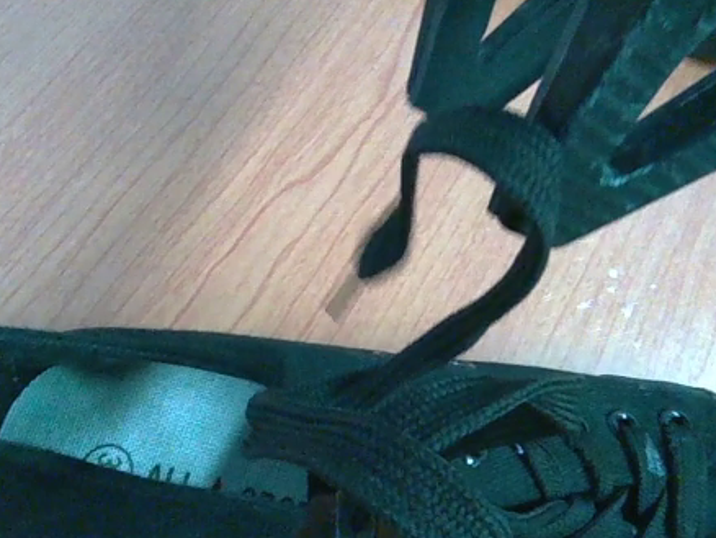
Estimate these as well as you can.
**When you look at this photo, can you tell me which of the two, the grey printed insole at pixel (146,417) or point (571,92), is positioned farther away from the camera that took it?**
That would be the grey printed insole at pixel (146,417).

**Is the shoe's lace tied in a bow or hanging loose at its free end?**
hanging loose

**Note to self: check how much farther point (466,286) is from the camera than point (594,450). Round it.**
Point (466,286) is farther by 7 centimetres.

**If I drew a straight line from point (77,46) to point (203,421), how long would it be? Round it.**
About 15 centimetres apart.

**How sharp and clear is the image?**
The image is somewhat soft and grainy, with little detail in the dark areas.

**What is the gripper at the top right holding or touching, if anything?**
The gripper appears to be touching or holding a dark shoelace.

**Measure the grey printed insole at pixel (146,417) to point (594,450), straight line. Round it.**
That's roughly 12 centimetres.

